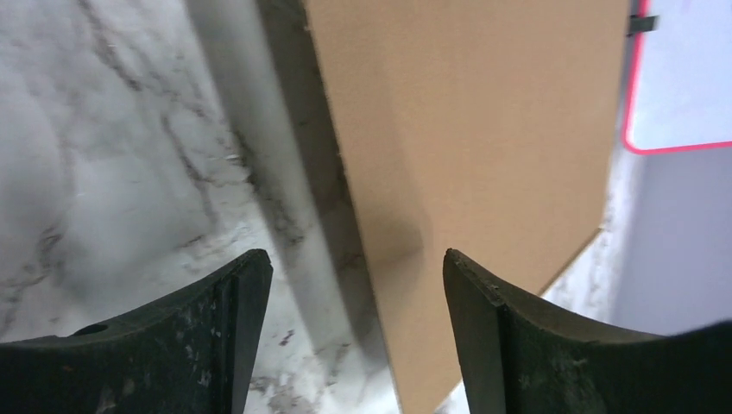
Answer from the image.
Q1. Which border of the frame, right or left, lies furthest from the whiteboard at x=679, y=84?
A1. left

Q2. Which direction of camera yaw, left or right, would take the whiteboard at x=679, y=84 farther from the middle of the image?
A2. left

